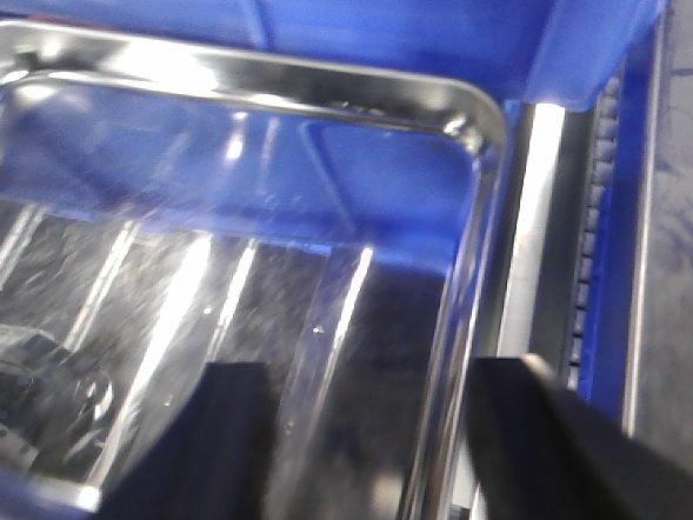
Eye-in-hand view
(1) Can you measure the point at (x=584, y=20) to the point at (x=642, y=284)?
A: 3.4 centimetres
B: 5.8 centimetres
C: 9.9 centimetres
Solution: C
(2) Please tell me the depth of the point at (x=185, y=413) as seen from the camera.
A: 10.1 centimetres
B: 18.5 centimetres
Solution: A
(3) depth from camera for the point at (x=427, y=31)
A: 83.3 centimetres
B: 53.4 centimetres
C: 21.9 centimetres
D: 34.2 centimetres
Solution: C
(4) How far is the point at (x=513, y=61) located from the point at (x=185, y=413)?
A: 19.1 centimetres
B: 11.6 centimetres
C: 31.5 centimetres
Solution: A
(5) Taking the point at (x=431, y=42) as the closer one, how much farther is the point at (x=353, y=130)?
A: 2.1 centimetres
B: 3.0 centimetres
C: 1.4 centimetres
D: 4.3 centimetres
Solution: D
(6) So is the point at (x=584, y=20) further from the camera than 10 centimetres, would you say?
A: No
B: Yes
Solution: B
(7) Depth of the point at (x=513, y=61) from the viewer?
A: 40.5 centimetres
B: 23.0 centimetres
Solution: B
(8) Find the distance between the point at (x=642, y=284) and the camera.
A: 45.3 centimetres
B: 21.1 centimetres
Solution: B
